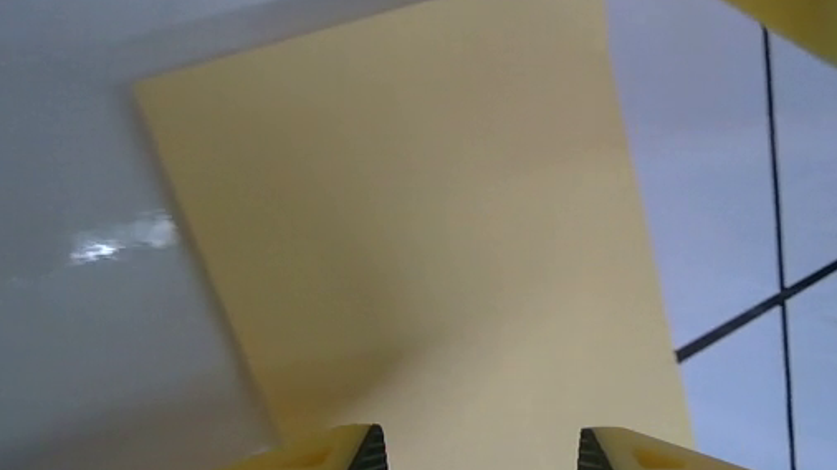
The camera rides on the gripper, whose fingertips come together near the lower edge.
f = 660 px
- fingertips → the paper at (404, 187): 0.045 m.
